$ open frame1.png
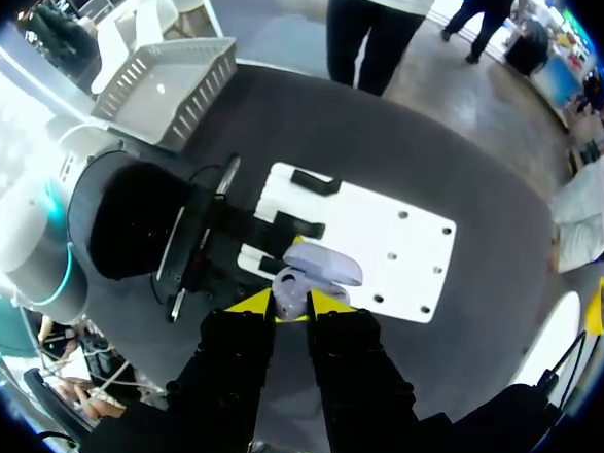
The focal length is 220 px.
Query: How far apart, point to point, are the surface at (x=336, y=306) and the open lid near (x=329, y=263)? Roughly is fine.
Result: 1 in
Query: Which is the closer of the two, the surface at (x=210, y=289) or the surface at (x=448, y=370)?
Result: the surface at (x=210, y=289)
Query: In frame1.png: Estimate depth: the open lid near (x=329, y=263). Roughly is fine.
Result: 5 in
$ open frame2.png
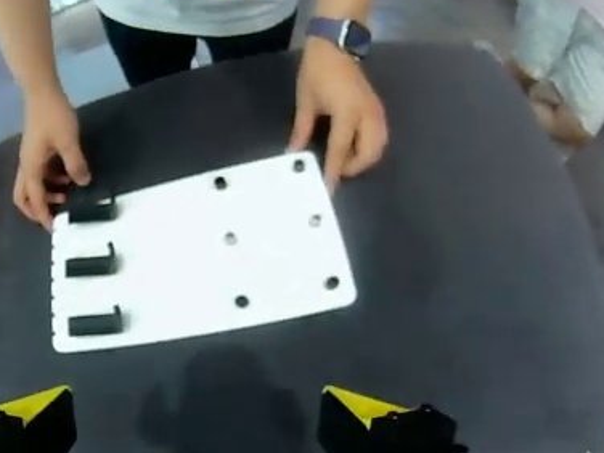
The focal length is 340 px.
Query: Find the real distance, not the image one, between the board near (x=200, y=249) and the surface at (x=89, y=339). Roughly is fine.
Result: 6 in
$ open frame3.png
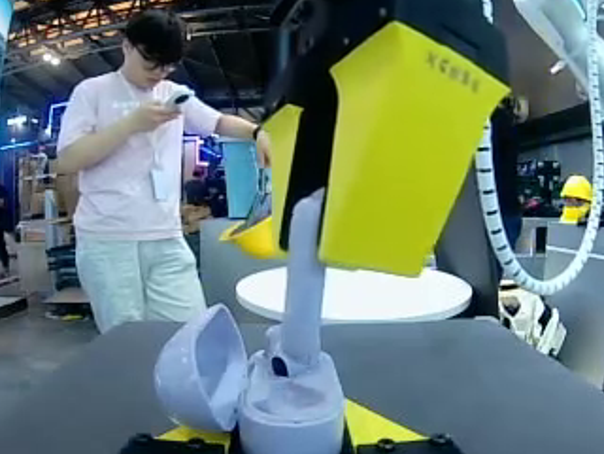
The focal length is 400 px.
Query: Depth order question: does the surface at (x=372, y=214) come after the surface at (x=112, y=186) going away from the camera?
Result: nope
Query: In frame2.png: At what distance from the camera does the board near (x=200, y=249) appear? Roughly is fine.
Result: 12 in
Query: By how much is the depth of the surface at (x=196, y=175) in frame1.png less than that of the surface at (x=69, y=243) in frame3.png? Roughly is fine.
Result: 103 in
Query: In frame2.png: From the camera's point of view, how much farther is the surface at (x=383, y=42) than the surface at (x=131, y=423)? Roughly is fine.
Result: 8 in
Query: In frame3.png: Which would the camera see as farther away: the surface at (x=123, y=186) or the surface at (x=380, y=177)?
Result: the surface at (x=123, y=186)
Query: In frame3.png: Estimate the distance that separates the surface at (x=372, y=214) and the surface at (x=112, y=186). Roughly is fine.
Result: 42 in
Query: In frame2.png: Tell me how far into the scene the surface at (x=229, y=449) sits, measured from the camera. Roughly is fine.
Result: 9 in
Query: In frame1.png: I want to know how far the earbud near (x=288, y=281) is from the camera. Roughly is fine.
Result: 5 in
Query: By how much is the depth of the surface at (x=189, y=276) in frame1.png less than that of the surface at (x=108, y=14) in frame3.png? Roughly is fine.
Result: 172 in
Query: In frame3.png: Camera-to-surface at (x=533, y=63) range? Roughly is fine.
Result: 162 in
